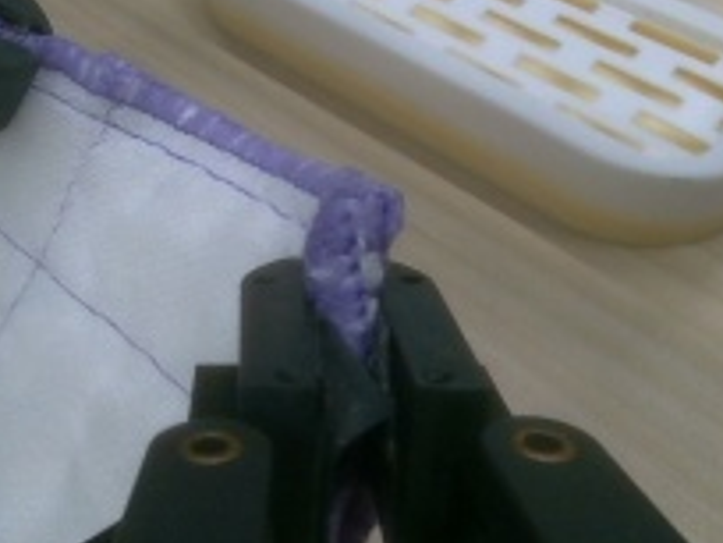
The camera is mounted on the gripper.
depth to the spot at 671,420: 0.162 m
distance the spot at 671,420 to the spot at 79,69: 0.133 m
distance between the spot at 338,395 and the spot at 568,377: 0.093 m
